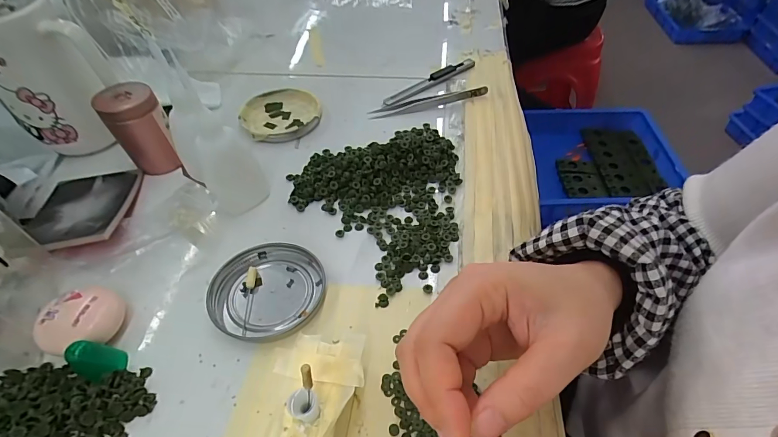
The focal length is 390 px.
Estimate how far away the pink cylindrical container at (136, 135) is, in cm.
34.2
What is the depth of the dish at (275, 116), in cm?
40.3
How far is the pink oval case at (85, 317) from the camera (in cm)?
25.5
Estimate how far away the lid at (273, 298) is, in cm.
28.0
